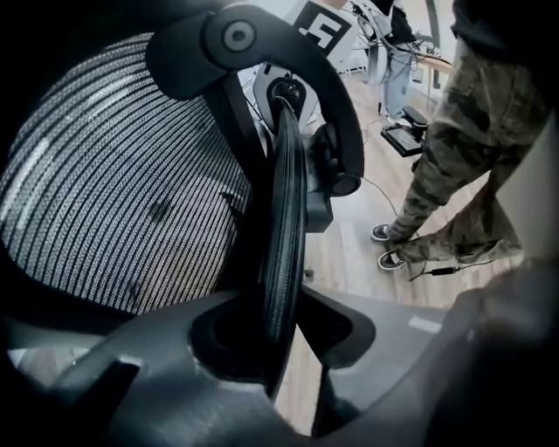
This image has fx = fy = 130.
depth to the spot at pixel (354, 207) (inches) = 36
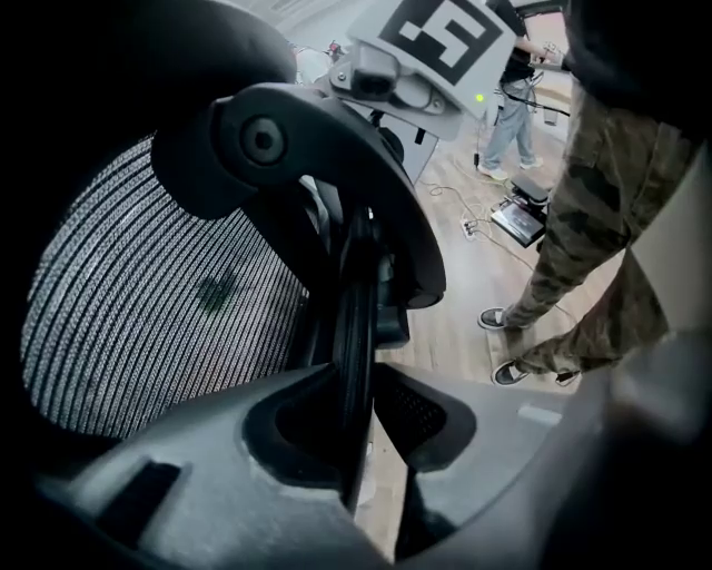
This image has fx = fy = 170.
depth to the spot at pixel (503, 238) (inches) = 34
